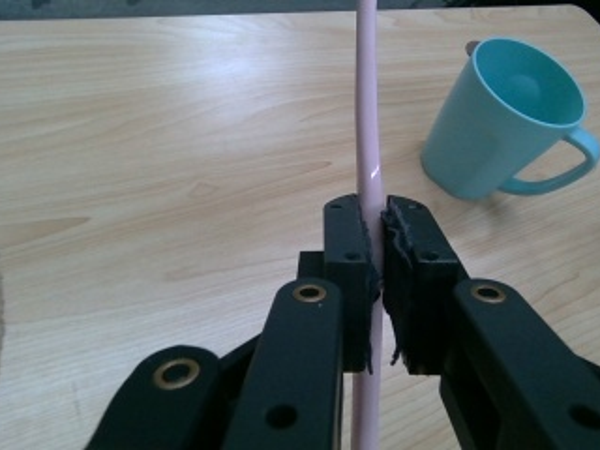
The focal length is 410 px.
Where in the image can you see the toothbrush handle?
(366, 141)

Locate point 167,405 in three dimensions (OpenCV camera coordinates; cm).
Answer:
(-1.7, 2.4, 5.4)

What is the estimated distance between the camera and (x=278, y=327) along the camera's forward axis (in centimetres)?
6.6

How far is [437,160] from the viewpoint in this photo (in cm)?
32.0

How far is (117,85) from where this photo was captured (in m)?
0.322

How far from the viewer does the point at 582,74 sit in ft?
1.566

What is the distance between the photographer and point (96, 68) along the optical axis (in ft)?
1.071

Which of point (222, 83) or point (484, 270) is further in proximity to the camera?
point (222, 83)

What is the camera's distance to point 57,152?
28.4cm

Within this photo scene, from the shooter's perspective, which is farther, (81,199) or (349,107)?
(349,107)

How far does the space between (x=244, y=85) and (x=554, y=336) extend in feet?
1.093

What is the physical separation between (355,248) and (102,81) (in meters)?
0.312

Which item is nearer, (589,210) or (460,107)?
(460,107)

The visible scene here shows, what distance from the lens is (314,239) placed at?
28.8cm

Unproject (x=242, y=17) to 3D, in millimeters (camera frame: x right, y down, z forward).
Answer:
(-55, -200, 395)

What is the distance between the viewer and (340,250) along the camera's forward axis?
8.1 centimetres

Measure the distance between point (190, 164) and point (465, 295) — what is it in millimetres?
259

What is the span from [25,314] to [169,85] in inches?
7.70
